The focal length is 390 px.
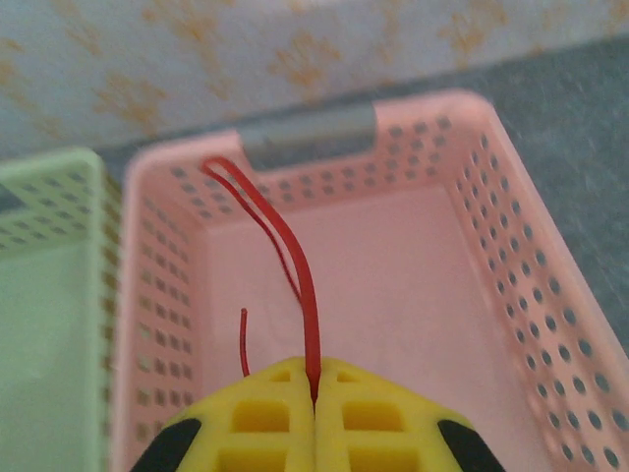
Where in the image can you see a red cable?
[296, 256]

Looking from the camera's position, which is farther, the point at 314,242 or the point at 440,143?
the point at 314,242

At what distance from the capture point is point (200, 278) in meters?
0.268

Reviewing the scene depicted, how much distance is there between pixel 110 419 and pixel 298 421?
0.139 metres

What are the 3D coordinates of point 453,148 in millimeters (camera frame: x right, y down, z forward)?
(86, -53, 244)

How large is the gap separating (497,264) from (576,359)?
2.69 inches

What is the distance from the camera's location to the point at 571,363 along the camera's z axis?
18.1cm

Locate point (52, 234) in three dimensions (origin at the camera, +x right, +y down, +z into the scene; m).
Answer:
(-0.187, 0.001, 0.267)

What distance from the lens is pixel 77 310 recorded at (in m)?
0.266

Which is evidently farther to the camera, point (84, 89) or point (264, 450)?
point (84, 89)

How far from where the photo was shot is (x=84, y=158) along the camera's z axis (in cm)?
22.2

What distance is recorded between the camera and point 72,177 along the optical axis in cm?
23.1

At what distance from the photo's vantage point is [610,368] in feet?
0.522

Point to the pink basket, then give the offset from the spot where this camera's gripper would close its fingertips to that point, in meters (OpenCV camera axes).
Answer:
[511,247], offset (0.108, -0.027, 0.121)

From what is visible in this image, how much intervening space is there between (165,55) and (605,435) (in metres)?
0.342

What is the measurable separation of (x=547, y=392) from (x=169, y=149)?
0.812ft

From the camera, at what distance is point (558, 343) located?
0.616 ft

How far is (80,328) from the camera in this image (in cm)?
26.0

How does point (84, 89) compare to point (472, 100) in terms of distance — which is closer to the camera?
point (472, 100)
